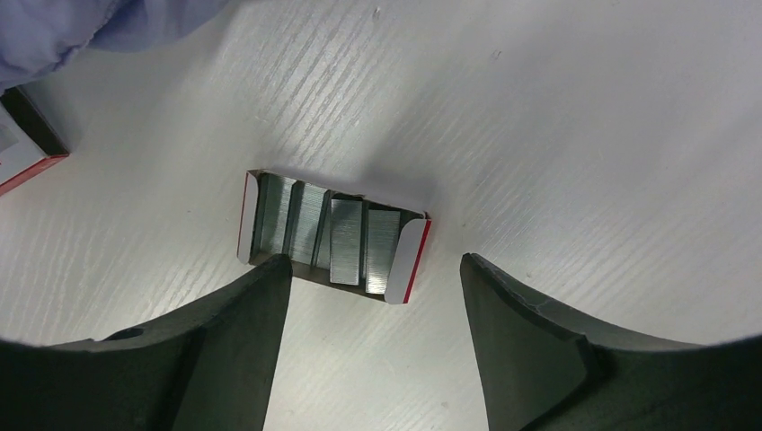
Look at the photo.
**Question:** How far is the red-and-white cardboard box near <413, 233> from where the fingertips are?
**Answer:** Approximately 1.8cm.

